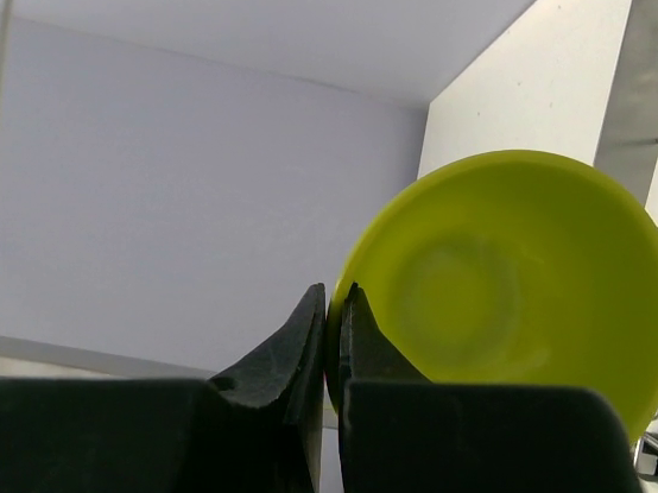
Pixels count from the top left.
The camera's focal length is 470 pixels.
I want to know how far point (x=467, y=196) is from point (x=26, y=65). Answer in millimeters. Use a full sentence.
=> Point (x=26, y=65) lies at a distance from point (x=467, y=196) of about 867 mm.
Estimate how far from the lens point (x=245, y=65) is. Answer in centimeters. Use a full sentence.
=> Point (x=245, y=65) has a depth from the camera of 79.8 cm.
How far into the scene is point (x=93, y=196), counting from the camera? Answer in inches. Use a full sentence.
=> In camera coordinates, point (x=93, y=196) has a depth of 30.8 in.
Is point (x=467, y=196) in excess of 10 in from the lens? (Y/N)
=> N.
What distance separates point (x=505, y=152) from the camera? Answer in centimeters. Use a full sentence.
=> The range from the camera to point (x=505, y=152) is 13.0 cm.
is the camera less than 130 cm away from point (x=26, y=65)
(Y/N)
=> Y.
